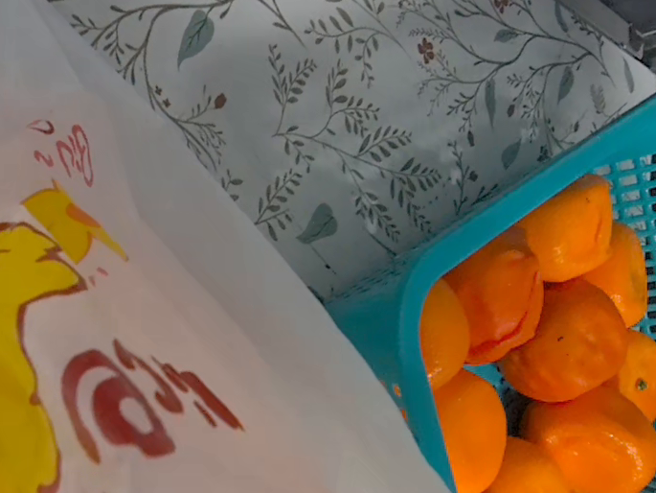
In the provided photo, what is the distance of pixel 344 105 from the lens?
399mm

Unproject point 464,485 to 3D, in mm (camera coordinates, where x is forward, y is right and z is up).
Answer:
(362, 68, -119)

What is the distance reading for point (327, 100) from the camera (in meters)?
0.389

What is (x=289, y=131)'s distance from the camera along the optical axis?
1.202 ft

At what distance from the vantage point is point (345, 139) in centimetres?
39.8

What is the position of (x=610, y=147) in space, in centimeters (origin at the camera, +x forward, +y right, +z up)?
(37.3, 12.8, 4.2)

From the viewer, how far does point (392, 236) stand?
0.423 m

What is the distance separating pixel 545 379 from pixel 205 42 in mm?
279

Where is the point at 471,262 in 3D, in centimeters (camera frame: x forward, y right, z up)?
(37.7, 7.0, -1.0)

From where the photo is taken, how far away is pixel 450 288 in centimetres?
37.5

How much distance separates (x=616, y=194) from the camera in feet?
1.757

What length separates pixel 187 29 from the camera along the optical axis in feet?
1.054

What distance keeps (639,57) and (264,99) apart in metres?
0.458

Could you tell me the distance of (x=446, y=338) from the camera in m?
0.331
